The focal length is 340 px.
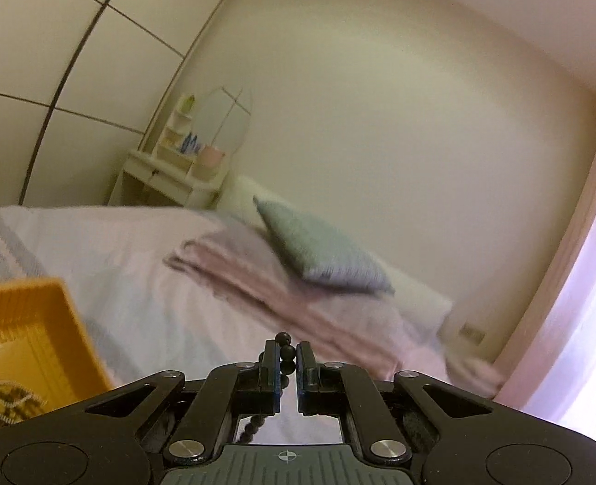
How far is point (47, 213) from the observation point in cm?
78.9

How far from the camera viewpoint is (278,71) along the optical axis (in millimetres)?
2079

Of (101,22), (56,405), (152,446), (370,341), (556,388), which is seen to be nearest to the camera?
(152,446)

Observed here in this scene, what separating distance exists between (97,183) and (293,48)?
1.582m

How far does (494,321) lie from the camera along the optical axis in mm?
1895

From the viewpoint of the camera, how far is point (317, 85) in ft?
6.683

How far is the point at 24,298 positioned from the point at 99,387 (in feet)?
0.528

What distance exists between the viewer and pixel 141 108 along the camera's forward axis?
204.2 cm

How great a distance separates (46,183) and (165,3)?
1.320 meters

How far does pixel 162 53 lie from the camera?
1.911 m

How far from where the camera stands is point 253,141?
2.145m

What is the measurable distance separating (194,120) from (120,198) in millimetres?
729

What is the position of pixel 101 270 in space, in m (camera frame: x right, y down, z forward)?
(-0.458, 0.058, 0.707)

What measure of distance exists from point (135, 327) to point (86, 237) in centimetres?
36.3

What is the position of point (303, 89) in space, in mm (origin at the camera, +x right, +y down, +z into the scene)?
(38, -986, 2058)

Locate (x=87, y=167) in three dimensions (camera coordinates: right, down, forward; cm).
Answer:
(-132.0, -49.9, 185.0)

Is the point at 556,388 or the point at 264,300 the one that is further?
the point at 556,388

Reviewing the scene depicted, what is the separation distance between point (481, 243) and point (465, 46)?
1304 millimetres

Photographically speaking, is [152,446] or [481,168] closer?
[152,446]

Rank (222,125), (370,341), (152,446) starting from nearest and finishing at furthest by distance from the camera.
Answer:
(152,446) < (370,341) < (222,125)

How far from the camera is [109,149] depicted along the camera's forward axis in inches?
76.81

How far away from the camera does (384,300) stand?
109.6 centimetres

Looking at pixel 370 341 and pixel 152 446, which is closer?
pixel 152 446
